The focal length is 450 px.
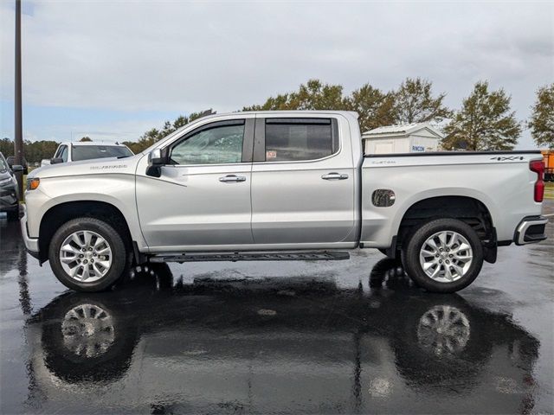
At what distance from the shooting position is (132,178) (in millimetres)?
5148

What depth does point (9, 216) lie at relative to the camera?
1185cm

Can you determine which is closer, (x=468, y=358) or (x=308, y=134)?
(x=468, y=358)

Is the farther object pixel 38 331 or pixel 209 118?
pixel 209 118

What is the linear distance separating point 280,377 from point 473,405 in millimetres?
1303

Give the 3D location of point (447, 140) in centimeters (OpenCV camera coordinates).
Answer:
(1406, -555, 3741)

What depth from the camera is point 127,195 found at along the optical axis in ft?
16.8

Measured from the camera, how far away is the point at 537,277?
20.0 feet

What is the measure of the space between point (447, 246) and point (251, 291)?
235 cm

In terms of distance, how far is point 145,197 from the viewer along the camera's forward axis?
5.12m

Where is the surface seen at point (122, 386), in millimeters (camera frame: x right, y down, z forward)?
(-1079, 1254, 3160)

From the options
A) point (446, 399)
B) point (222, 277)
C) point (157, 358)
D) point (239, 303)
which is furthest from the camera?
point (222, 277)

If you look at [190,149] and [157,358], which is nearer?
[157,358]

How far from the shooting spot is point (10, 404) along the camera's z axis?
2.93 m

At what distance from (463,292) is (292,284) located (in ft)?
6.73

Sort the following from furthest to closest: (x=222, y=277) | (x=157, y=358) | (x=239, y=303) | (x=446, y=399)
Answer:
(x=222, y=277) → (x=239, y=303) → (x=157, y=358) → (x=446, y=399)

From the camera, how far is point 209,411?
2.86 metres

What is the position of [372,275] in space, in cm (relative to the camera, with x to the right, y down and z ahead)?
(131, 93, 620)

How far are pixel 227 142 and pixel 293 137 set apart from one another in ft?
2.57

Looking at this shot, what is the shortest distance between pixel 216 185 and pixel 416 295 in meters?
2.64

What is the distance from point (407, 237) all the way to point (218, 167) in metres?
2.38

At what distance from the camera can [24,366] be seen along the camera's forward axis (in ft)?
11.4

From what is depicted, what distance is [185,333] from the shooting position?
4.10 m
